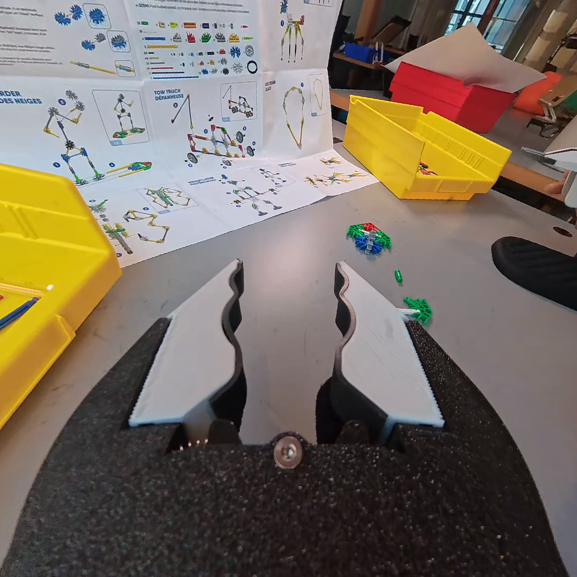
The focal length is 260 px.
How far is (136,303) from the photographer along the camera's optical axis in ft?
0.758

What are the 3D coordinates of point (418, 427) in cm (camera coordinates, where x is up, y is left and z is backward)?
(-3.3, -3.1, -6.0)

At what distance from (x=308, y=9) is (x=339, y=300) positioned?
0.559 metres

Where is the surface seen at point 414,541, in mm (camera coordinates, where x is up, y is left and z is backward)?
(-41, -21, -40)

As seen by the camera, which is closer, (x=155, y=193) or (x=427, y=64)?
(x=155, y=193)

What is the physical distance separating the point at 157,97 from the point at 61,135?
127 mm

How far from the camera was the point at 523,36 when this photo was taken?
4574 millimetres

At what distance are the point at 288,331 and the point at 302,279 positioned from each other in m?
0.075

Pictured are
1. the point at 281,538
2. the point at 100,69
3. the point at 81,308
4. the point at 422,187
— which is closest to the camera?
the point at 281,538

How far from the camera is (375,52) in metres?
2.646

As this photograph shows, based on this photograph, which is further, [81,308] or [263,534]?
[81,308]

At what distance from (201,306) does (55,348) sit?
132 millimetres

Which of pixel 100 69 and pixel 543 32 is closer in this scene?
pixel 100 69

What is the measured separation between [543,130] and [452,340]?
124.4cm

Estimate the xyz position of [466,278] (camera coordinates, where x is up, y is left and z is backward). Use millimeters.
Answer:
(13, -244, -342)

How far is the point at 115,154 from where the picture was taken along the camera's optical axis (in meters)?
0.361

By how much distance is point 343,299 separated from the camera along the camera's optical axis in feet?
0.340

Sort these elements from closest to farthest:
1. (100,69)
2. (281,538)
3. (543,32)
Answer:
(281,538) < (100,69) < (543,32)

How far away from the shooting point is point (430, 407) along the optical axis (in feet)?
0.209

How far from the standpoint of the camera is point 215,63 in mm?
363

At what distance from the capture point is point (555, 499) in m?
0.175

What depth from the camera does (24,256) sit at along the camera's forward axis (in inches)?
8.04

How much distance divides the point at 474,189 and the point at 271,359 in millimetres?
541
